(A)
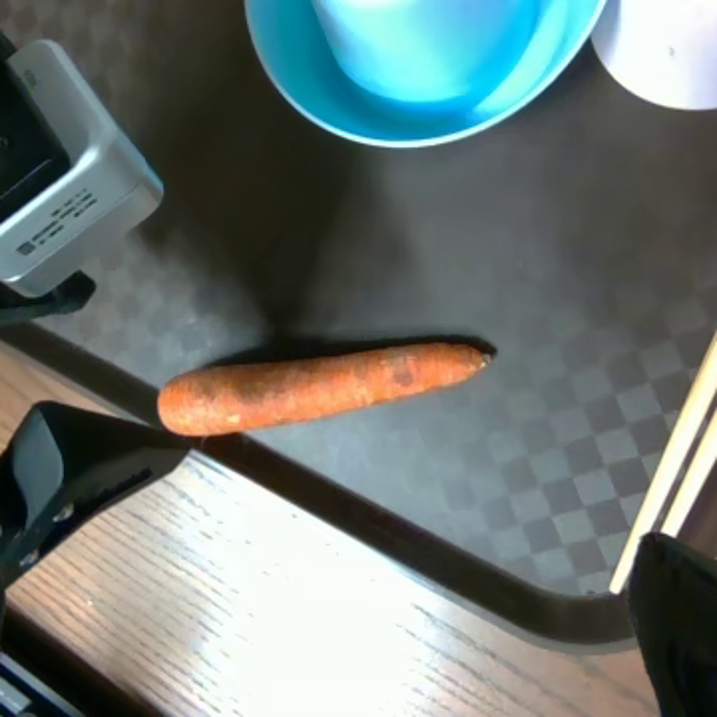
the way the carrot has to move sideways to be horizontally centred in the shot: right.
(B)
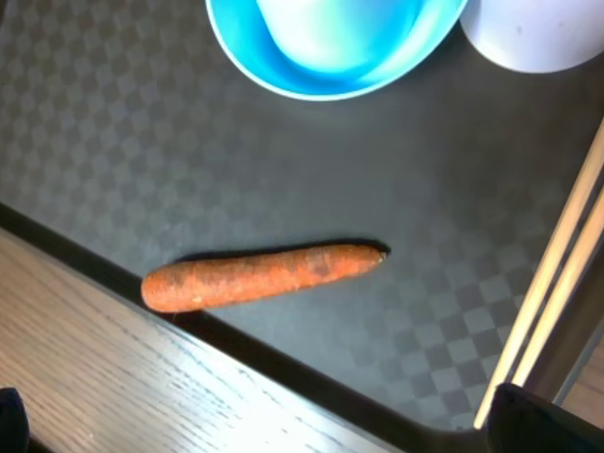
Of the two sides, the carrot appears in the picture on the left.
